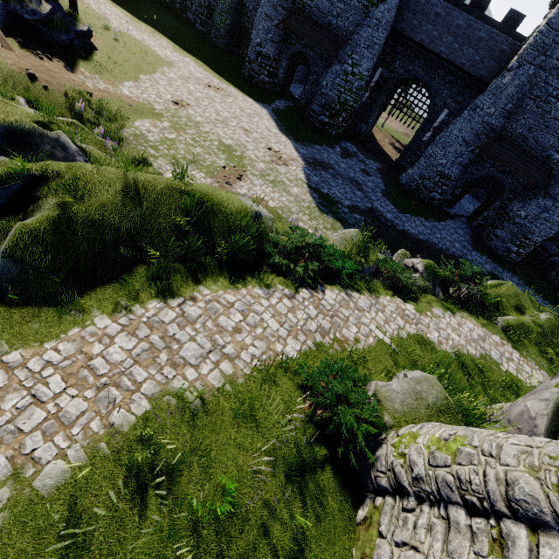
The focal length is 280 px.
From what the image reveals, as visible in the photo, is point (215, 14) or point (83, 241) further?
point (215, 14)

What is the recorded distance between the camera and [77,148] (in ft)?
29.8

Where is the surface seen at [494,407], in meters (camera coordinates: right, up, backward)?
(6.40, -3.80, -8.30)

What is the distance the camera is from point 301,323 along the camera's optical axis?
796 centimetres

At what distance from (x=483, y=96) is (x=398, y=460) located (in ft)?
85.1

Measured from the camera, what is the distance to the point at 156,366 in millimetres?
5680

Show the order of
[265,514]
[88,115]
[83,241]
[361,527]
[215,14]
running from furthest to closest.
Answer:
1. [215,14]
2. [88,115]
3. [83,241]
4. [361,527]
5. [265,514]

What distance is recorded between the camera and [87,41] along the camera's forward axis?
1800 centimetres

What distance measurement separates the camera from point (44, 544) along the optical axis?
3.79 meters

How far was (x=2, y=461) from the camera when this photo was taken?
4172 mm

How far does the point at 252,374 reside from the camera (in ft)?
20.6

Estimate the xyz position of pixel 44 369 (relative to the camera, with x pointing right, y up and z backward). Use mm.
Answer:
(-4280, -1628, -5082)

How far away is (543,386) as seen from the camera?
6250mm

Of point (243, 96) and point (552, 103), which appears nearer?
point (552, 103)

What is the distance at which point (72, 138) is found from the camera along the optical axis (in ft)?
32.2

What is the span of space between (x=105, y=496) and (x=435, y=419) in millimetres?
6344

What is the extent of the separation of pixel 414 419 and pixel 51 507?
21.6 feet

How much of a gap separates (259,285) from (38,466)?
5.66m

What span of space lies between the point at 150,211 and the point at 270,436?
6.07 metres

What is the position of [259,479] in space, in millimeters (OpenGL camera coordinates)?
(-328, -3351, -4672)

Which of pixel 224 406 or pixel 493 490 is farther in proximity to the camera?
pixel 224 406

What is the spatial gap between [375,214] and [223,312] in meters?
16.4

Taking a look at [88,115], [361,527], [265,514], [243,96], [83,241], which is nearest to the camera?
[265,514]
